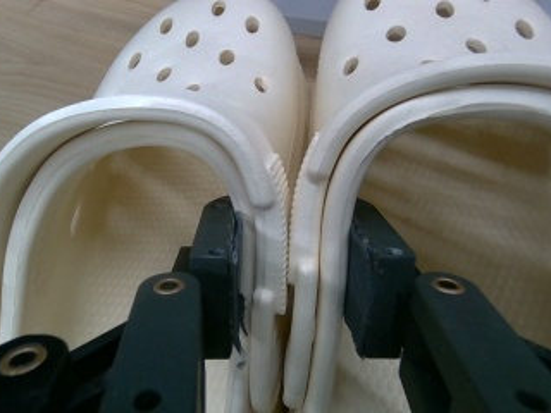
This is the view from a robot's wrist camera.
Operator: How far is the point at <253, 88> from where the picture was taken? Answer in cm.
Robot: Around 12.6 cm.
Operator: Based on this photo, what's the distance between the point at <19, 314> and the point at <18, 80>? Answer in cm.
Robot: ~27.2 cm
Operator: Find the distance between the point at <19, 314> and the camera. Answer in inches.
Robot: That's 4.1 in.
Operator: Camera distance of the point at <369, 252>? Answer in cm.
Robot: The camera is 7.8 cm from the point at <369, 252>.
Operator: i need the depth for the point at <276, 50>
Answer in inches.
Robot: Roughly 5.7 in from the viewpoint.
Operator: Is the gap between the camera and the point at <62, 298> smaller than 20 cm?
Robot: Yes
